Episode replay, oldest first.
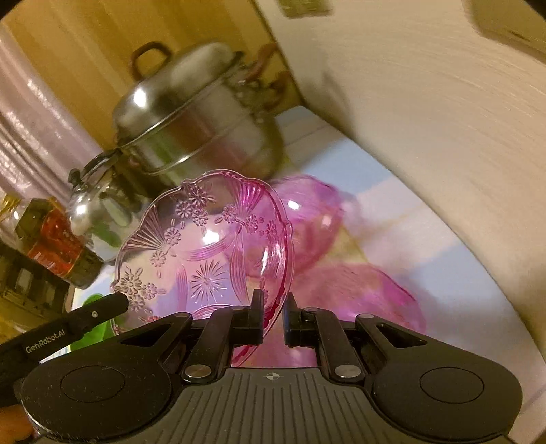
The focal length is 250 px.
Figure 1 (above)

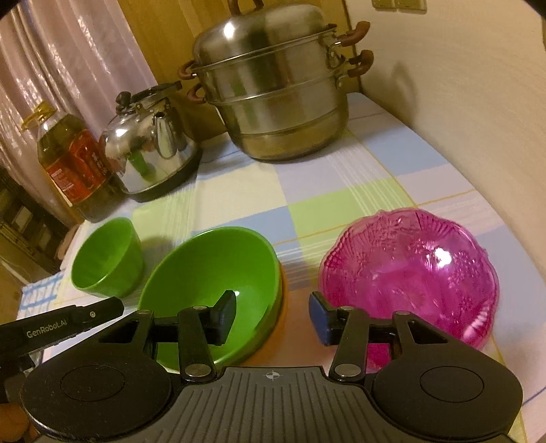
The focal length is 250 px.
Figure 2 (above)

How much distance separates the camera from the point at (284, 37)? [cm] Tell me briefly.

It's about 29.8 centimetres away.

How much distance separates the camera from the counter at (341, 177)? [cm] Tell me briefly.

Close to 40.1 centimetres.

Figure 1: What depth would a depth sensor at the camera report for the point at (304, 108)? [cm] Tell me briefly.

That's 59.4 centimetres.

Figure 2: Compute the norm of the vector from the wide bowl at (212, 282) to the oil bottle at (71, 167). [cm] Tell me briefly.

Roughly 50.0 centimetres in a straight line.

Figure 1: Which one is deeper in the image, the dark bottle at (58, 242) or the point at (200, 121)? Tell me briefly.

I'd go with the dark bottle at (58, 242).

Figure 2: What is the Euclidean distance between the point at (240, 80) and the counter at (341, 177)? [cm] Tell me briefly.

Around 22.9 centimetres.

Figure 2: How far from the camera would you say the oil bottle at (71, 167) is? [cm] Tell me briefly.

I'd say 44.8 centimetres.

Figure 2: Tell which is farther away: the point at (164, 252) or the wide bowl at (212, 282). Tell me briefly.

The point at (164, 252) is more distant.

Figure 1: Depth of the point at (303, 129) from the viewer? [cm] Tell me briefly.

Around 53.5 centimetres.

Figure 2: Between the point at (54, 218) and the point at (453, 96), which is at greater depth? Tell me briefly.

Looks like the point at (54, 218).

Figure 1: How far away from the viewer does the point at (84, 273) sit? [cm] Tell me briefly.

56.4 centimetres or so.

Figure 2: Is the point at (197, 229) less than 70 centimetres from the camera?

yep

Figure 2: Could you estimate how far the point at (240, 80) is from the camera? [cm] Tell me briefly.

I'd estimate 35.2 centimetres.

